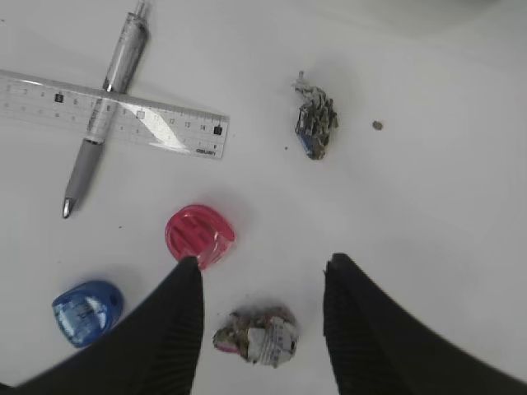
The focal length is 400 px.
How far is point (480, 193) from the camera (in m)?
0.260
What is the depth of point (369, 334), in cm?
7.9
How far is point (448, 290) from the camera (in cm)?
26.9
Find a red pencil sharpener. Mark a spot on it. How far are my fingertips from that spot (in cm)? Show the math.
Where the fingertips would meet: at (261, 266), depth: about 12.1 cm
Red pencil sharpener: at (198, 232), depth: about 25.8 cm
Forward = object depth - fingertip depth = 25.8 - 12.1 = 13.7 cm
Right of the fingertips: about -4.1 cm
Down from the fingertips: about 0.7 cm
Distance = sqrt(forward^2 + right^2 + down^2) = sqrt(13.7^2 + (-4.1)^2 + 0.7^2) = 14.3 cm
